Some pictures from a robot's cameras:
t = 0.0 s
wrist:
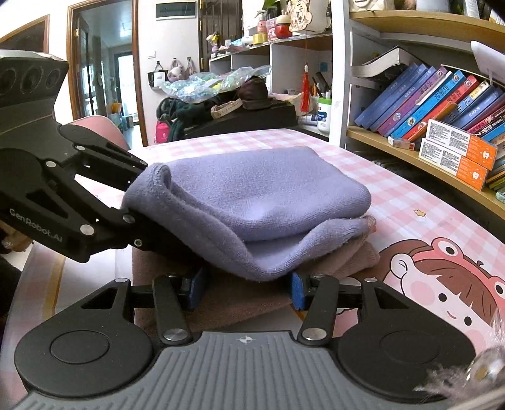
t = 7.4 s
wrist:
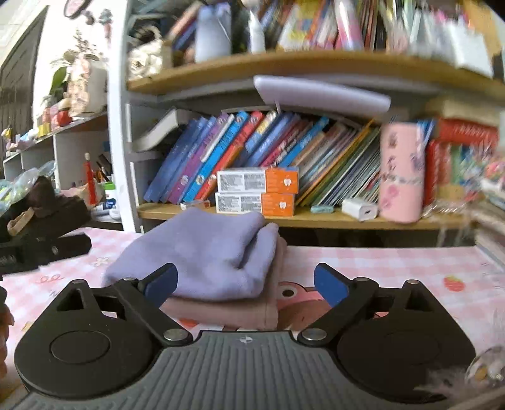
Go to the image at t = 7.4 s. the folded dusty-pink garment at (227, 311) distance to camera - 8in.
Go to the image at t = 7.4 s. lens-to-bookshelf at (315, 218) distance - 15in.
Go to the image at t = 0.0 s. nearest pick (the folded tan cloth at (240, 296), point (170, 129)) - The folded tan cloth at (240, 296).
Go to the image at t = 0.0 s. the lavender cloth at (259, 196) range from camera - 7in.
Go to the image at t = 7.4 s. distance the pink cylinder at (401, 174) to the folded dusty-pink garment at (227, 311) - 13in.
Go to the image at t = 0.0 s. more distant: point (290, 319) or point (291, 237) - Point (291, 237).
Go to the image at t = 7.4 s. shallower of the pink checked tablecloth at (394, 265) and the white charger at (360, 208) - The pink checked tablecloth.
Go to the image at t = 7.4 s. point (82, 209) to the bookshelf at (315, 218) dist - 24in.
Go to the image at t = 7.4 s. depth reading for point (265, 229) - 12in.
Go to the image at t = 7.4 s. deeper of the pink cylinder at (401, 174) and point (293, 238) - Point (293, 238).
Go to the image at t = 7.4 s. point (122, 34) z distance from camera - 14in.
